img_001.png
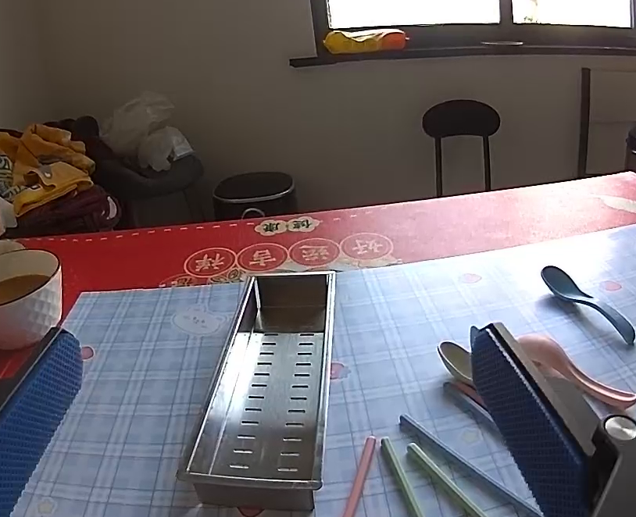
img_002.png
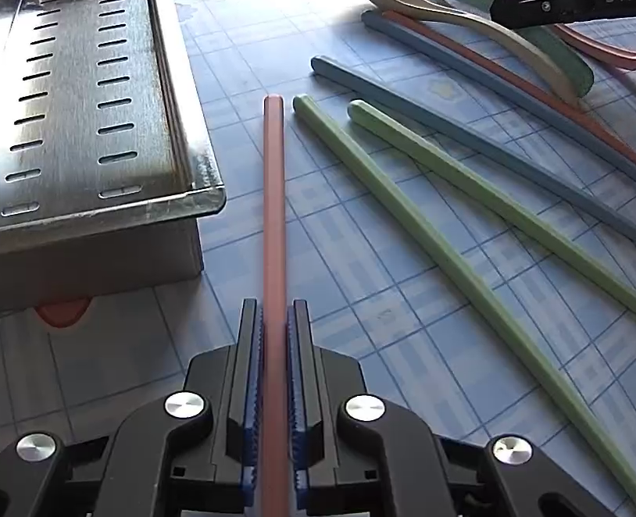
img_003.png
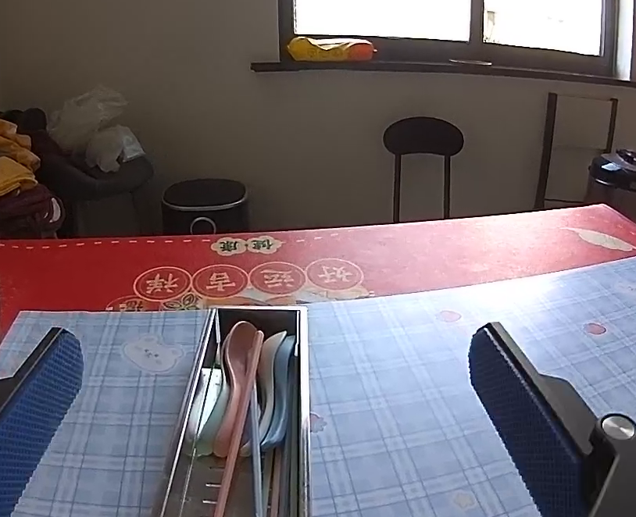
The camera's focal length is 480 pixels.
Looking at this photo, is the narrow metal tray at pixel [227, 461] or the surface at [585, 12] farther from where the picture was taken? surface at [585, 12]
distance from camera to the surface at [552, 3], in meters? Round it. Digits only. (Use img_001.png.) 1.5
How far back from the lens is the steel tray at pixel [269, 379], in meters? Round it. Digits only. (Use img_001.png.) 0.4
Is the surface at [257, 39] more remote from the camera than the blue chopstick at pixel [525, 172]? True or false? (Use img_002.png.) true
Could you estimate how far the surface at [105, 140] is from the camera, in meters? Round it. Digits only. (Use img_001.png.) 1.2
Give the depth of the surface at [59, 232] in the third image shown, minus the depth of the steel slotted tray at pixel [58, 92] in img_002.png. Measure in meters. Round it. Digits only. 0.8
